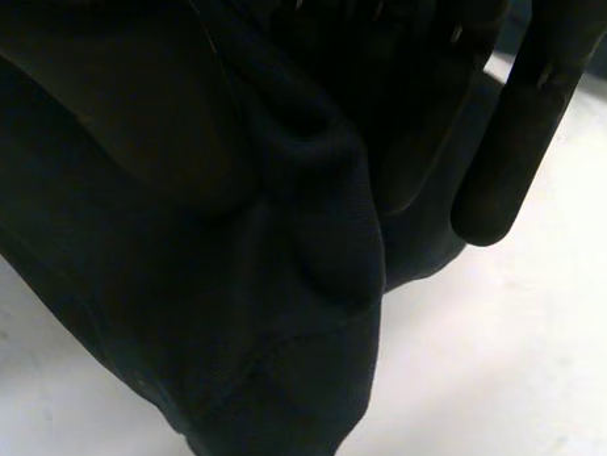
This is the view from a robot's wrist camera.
Query: Tell me how far into the scene pixel column 449, row 358 sits, measured from the camera. Use mm.
Result: 209
Query: Any idea how far pixel column 549, row 381 is from pixel column 449, row 358? Use mm.
Result: 57
Query: Is pixel column 531, row 272 nearer to the point the photo was taken from than pixel column 51, row 337?
Result: No
Query: Is it pixel column 566, row 352 or pixel column 405, row 337 that's closer to the camera?
Result: pixel column 405, row 337
Query: i need the depth for pixel column 557, row 295
Use mm.
Result: 237
Query: Let me know whether pixel column 549, row 381 is farther from the camera than 100 mm.
Result: Yes
